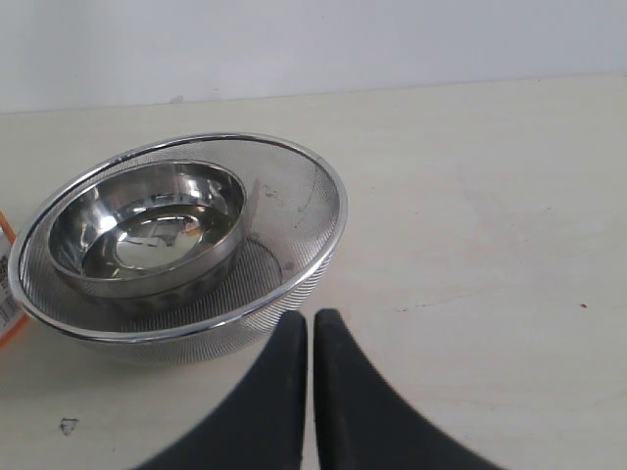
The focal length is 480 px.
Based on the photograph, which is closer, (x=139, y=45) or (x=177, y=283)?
(x=177, y=283)

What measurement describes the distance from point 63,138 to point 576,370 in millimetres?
592

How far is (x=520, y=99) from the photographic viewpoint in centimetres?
58.4

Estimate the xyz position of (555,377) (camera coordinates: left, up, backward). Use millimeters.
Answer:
(-138, -92, -277)

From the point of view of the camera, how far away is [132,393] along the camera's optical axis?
29.3 cm

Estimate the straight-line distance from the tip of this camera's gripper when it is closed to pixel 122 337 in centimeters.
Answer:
13.1

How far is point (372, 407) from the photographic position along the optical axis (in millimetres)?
75

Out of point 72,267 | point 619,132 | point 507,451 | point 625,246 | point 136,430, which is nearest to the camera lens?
point 507,451

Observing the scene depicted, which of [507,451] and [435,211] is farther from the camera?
[435,211]

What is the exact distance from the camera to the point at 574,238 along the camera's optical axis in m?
0.372

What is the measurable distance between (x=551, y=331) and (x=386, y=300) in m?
0.103

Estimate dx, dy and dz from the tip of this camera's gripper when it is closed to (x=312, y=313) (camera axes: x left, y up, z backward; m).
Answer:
(0.000, -0.036, -0.209)

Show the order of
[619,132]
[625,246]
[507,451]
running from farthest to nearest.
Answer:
[619,132] → [625,246] → [507,451]

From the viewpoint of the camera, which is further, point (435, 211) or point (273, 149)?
point (435, 211)

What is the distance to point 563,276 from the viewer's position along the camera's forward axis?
340mm

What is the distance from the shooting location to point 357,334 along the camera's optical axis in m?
0.313

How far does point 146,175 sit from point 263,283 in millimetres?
128

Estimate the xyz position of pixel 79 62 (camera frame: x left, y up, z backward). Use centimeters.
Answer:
(30.4, 20.0, -63.9)

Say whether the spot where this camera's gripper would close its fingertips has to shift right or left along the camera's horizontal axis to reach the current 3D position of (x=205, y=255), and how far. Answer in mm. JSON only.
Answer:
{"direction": "left", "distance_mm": 58}

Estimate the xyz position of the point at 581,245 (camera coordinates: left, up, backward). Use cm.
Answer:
(-20.2, -2.3, -36.5)

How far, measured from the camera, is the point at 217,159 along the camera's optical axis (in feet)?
1.282

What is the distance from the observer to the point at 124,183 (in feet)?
1.168

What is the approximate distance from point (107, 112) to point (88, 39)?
0.094m

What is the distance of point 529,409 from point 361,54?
0.478m

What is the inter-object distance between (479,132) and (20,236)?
43.8cm

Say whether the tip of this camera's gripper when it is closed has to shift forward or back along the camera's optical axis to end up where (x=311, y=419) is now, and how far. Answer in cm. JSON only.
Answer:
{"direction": "back", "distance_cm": 1.8}

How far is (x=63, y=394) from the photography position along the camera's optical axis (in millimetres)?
296
